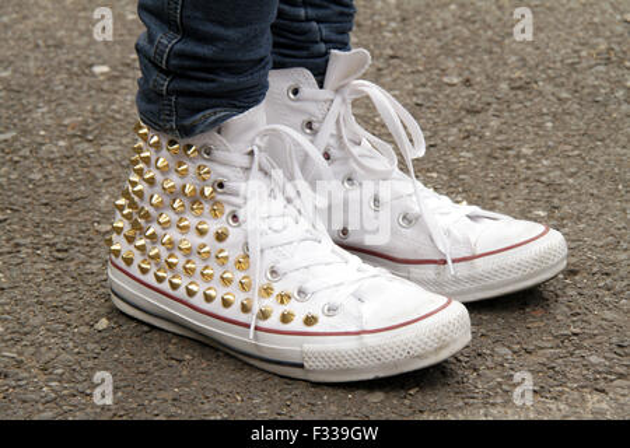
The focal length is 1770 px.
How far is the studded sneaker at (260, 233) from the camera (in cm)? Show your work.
Edges: (116, 201), (469, 340)
Real size across the line of sight ≈ 25.6 cm
Apparent size = sqrt((469 - 116)^2 + (340 - 201)^2) = 379 px
Distance = focal length * real size / apparent size = 1770 * 25.6 / 379 = 119.6 cm
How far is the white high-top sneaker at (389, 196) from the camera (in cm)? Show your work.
Edges: (272, 71), (509, 294)
Real size across the line of sight ≈ 23.1 cm
Apparent size = sqrt((509 - 272)^2 + (294 - 71)^2) = 325 px
Distance = focal length * real size / apparent size = 1770 * 23.1 / 325 = 125.8 cm
